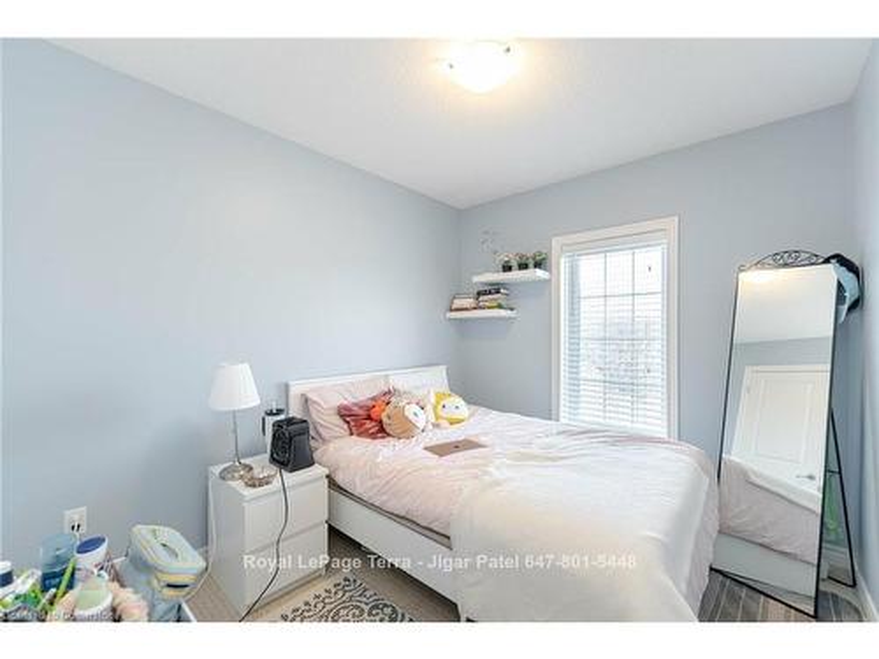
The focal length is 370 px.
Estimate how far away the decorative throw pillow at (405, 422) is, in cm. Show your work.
Opposite edges: (381, 420), (428, 420)
True size: about 30.0 cm
Size in pixels = 428 - 381 = 47 px
Distance = focal length * true size / size in pixels = 370 * 30.0 / 47 = 236.2 cm
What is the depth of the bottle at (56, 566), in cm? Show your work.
Opposite edges: (61, 533), (50, 590)
True size: about 14.4 cm
Size in pixels = sqrt((61 - 50)^2 + (590 - 533)^2) = 58 px
Distance = focal length * true size / size in pixels = 370 * 14.4 / 58 = 91.9 cm
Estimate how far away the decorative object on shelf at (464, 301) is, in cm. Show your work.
Opposite edges: (450, 302), (477, 302)
True size: about 27.2 cm
Size in pixels = 477 - 450 = 27 px
Distance = focal length * true size / size in pixels = 370 * 27.2 / 27 = 372.7 cm
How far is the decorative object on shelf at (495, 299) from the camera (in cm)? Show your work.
Opposite edges: (475, 297), (509, 297)
True size: about 32.4 cm
Size in pixels = 509 - 475 = 34 px
Distance = focal length * true size / size in pixels = 370 * 32.4 / 34 = 352.6 cm
